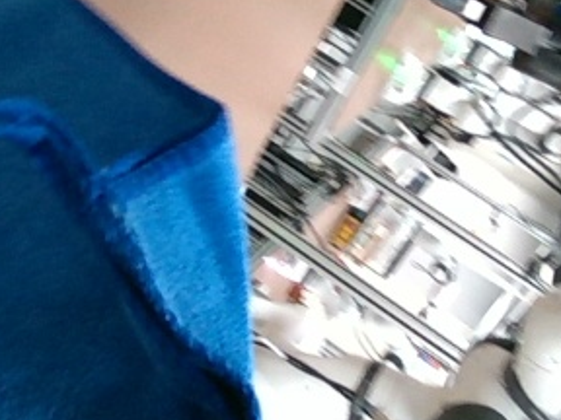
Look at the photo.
### Give the depth of pixel [133, 269] relative to the camera. In cm, please. Just the number.
22.1

### Give the depth of pixel [125, 360] relative to the camera. In cm, please. Just the number.
22.2

### Give the depth of pixel [191, 57] relative to the camera. In cm, please. Just the number.
108.5

### Give the depth of pixel [98, 100] relative to the camera. In cm, please. Just the number.
26.2

### Give the depth of pixel [223, 407] relative to the camera. In cm, please. Just the number.
16.3

